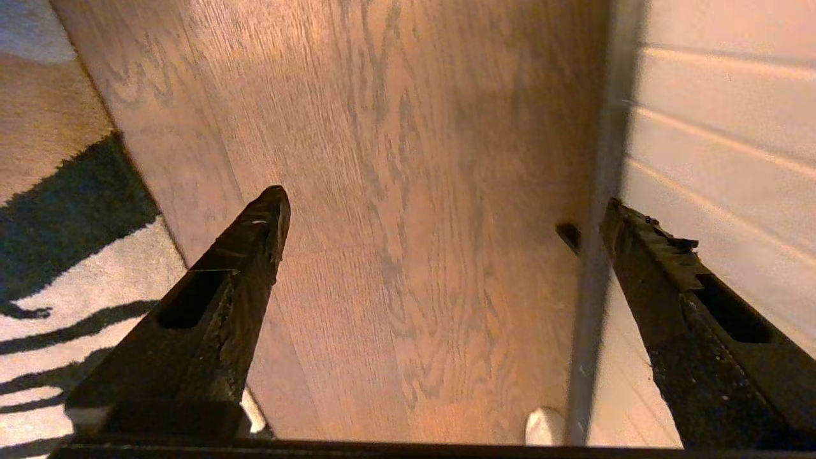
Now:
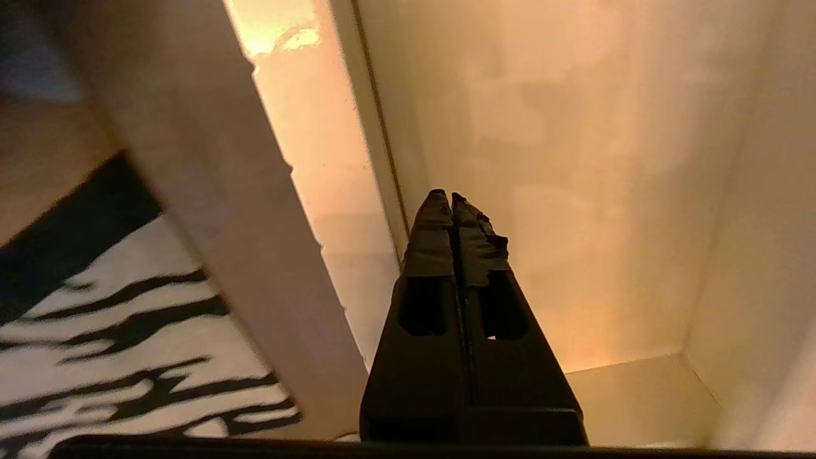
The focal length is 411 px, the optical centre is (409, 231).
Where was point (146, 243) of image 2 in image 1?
[129, 258]
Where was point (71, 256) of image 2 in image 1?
[23, 271]
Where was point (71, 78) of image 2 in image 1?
[56, 33]
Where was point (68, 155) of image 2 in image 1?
[39, 136]
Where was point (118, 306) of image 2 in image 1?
[80, 339]
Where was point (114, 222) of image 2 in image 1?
[90, 229]
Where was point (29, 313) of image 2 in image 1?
out of view
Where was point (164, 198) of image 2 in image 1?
[160, 200]
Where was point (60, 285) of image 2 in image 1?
[2, 310]
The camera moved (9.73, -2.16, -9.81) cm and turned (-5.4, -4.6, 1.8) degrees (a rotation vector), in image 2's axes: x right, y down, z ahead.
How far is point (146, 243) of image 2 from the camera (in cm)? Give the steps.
In image 1: (129, 258)
Lens distortion: small
Corrected for the turn = (129, 258) rotated by (5.4, 4.6, -1.8) degrees = (176, 227)
Disparity in x = 176 - 146 = 30 px
Pixels from centre = 176 - 409 = -233 px
Depth = (focal length * move right - pixels from centre * move ahead) / disparity = (411 * 9.73 - (-233) * (-9.81)) / 30 = (3999.03 - 2285.73) / 30 = 1713.3 / 30 = 57.1 cm
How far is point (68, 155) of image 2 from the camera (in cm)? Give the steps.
In image 1: (39, 136)
Lens distortion: small
Corrected for the turn = (39, 136) rotated by (5.4, 4.6, -1.8) degrees = (84, 113)
Disparity in y = 113 - 155 = -42 px
Pixels from centre = 113 - 231 = -118 px
Depth = (focal length * move down - pixels from centre * move ahead) / disparity = (411 * (-2.16) - (-118) * (-9.81)) / (-42) = (-887.76 - 1157.58) / (-42) = -2045.34 / (-42) = 48.7 cm
